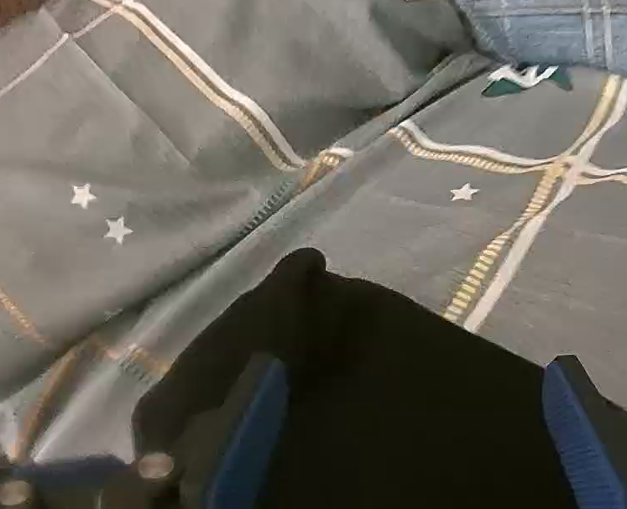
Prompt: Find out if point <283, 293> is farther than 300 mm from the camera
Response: no

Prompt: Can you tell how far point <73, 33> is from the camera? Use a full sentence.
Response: The camera depth at point <73, 33> is 342 mm.

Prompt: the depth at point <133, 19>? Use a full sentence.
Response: Relative to the camera, point <133, 19> sits at a depth of 337 mm.

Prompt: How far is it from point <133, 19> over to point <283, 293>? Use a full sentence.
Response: In the real scene, point <133, 19> and point <283, 293> are separated by 260 mm, point to point.

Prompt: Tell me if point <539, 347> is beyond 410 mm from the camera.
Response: no

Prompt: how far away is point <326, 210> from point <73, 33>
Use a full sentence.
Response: As the crow flies, point <73, 33> to point <326, 210> is 249 mm.

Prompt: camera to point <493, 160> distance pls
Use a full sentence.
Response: The camera's distance to point <493, 160> comes out to 268 mm.

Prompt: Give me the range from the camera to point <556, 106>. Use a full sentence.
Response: Relative to the camera, point <556, 106> sits at a depth of 286 mm.

